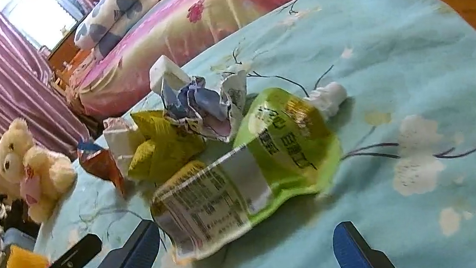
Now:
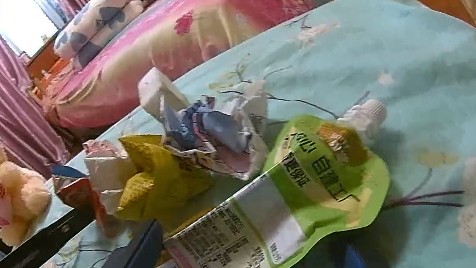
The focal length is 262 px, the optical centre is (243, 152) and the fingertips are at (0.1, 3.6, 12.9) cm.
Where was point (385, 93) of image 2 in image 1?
[345, 66]
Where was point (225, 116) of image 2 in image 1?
[210, 92]
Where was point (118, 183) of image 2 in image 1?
[130, 150]
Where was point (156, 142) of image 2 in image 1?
[159, 115]
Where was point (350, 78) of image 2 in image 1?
[321, 54]
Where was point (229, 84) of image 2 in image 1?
[226, 66]
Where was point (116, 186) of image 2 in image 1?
[129, 152]
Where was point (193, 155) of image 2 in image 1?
[185, 123]
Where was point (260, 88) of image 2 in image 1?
[248, 68]
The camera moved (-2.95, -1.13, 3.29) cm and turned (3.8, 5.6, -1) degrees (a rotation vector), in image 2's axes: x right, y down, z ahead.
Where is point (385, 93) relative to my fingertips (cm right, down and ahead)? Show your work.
Match in image 1: (345, 66)
Lens distortion: too large to triangulate
Estimated depth ≈ 13.3 cm
Right of the camera ≈ 8.2 cm
Down from the camera ≈ -3.4 cm
From the fingertips = (right, down, depth) - fingertips = (8.2, -3.4, 13.3) - (0.1, 3.6, 12.9) = (8.1, -7.0, 0.4) cm
Is that point where the fingertips would close? no
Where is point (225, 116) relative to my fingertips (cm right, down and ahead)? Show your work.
Match in image 1: (210, 92)
Lens distortion: small
Corrected for the turn = (210, 92) rotated by (-3.8, -5.6, 1) degrees = (185, 108)
Disparity in x = 185 - 225 = -40 px
Pixels from centre = 185 - 243 = -58 px
Depth = (focal length × move right - pixels from centre × move ahead) / disparity = (262 × (-2.95) - (-58) × 3.29) / (-40) = (-772.9 - (-190.82)) / (-40) = -582.08 / (-40) = 14.6 cm
Right of the camera = (x - centre x) × depth / focal length = (225 - 243) × 14.6 / 262 = -1.0 cm
Down from the camera = (y - centre y) × depth / focal length = (116 - 152) × 14.6 / 262 = -2.0 cm
From the fingertips = (right, down, depth) - fingertips = (-1.0, -2.0, 14.6) - (0.1, 3.6, 12.9) = (-1.1, -5.6, 1.7) cm
Is that point where the fingertips would close? no
